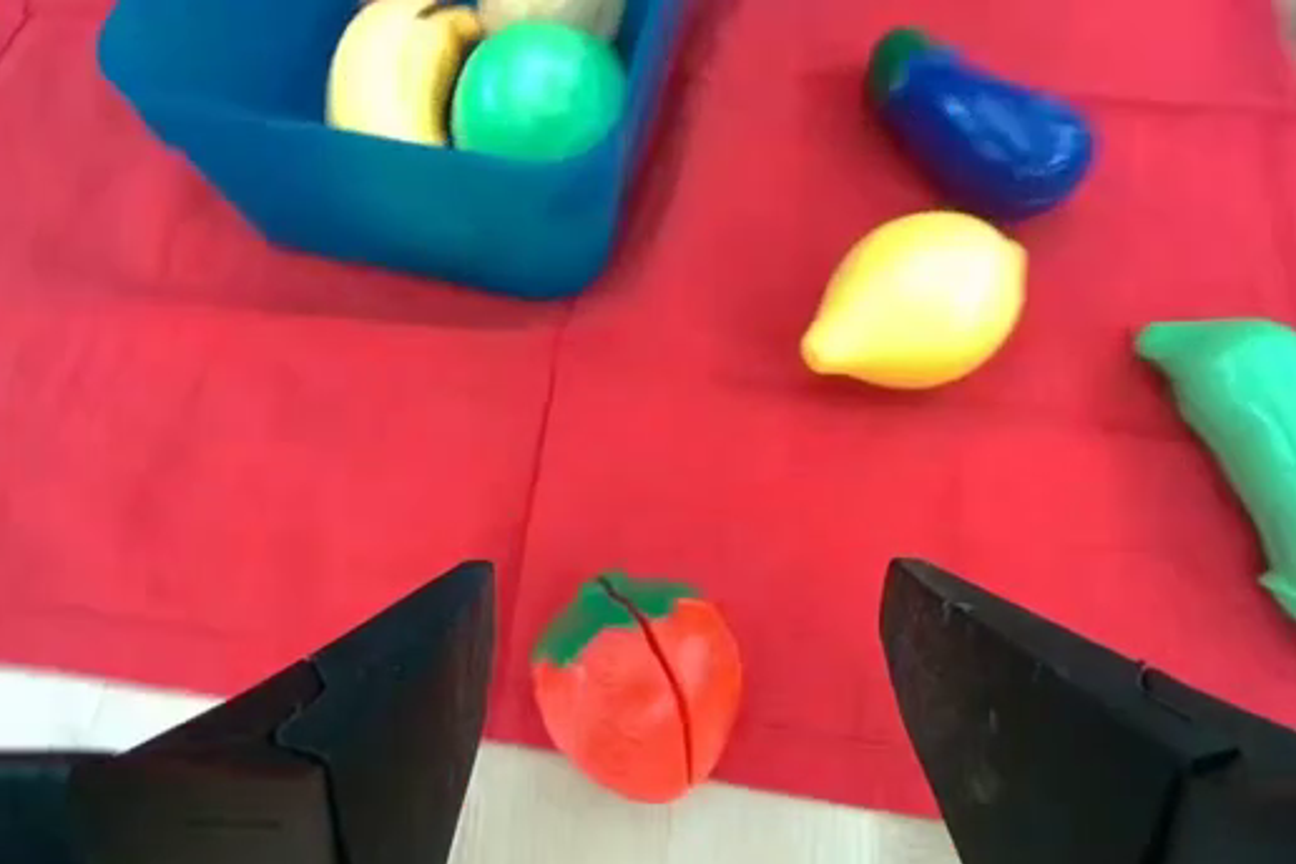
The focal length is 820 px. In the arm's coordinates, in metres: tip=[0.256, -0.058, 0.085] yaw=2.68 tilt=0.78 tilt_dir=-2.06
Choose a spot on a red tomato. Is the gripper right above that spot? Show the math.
Red tomato: at (639, 684)
Spot straight below the gripper: (646, 663)
Gap right in the picture ≈ -0.001 m
Gap up in the picture ≈ -0.004 m
Picture right, in the arm's axes = (cos(yaw), sin(yaw)) = (cos(2.68), sin(2.68)) = (-0.895, 0.445)
Picture up, in the arm's axes = (-sin(yaw), cos(yaw)) = (-0.445, -0.895)
Move = gap right × picture right + gap up × picture up = -0.001 × (-0.895, 0.445) + (-0.004) × (-0.445, -0.895) = (0.003, 0.003) m
New position = tip + move = (0.256, -0.058) + (0.003, 0.003) = (0.259, -0.055) m
Length of the move = √(0.003² + 0.003²) = 0.004 m
Lined up (within 0.02 m)? 0.004 < 0.02, so yes
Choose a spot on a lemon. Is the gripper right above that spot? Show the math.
Lemon: at (918, 297)
Spot straight below the gripper: (646, 663)
Gap right in the picture ≈ 0.067 m
Gap up in the picture ≈ 0.086 m
Picture right, in the arm's axes = (cos(yaw), sin(yaw)) = (cos(2.68), sin(2.68)) = (-0.895, 0.445)
Picture up, in the arm's axes = (-sin(yaw), cos(yaw)) = (-0.445, -0.895)
Move = gap right × picture right + gap up × picture up = 0.067 × (-0.895, 0.445) + 0.086 × (-0.445, -0.895) = (-0.098, -0.047) m
New position = tip + move = (0.256, -0.058) + (-0.098, -0.047) = (0.158, -0.105) m
Length of the move = √((-0.098)² + (-0.047)²) = 0.109 m
Lined up (within 0.02 m)? 0.109 ≥ 0.02, so no
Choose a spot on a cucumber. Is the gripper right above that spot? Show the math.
Cucumber: at (1279, 478)
Spot straight below the gripper: (646, 663)
Gap right in the picture ≈ 0.155 m
Gap up in the picture ≈ 0.048 m
Picture right, in the arm's axes = (cos(yaw), sin(yaw)) = (cos(2.68), sin(2.68)) = (-0.895, 0.445)
Picture up, in the arm's axes = (-sin(yaw), cos(yaw)) = (-0.445, -0.895)
Move = gap right × picture right + gap up × picture up = 0.155 × (-0.895, 0.445) + 0.048 × (-0.445, -0.895) = (-0.160, 0.026) m
New position = tip + move = (0.256, -0.058) + (-0.160, 0.026) = (0.096, -0.032) m
Length of the move = √((-0.160)² + 0.026²) = 0.162 m
Lined up (within 0.02 m)? 0.162 ≥ 0.02, so no
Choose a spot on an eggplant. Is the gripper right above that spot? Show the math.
Eggplant: at (985, 131)
Spot straight below the gripper: (646, 663)
Gap right in the picture ≈ 0.099 m
Gap up in the picture ≈ 0.147 m
Picture right, in the arm's axes = (cos(yaw), sin(yaw)) = (cos(2.68), sin(2.68)) = (-0.895, 0.445)
Picture up, in the arm's axes = (-sin(yaw), cos(yaw)) = (-0.445, -0.895)
Move = gap right × picture right + gap up × picture up = 0.099 × (-0.895, 0.445) + 0.147 × (-0.445, -0.895) = (-0.154, -0.088) m
New position = tip + move = (0.256, -0.058) + (-0.154, -0.088) = (0.102, -0.146) m
Length of the move = √((-0.154)² + (-0.088)²) = 0.177 m
Lined up (within 0.02 m)? 0.177 ≥ 0.02, so no
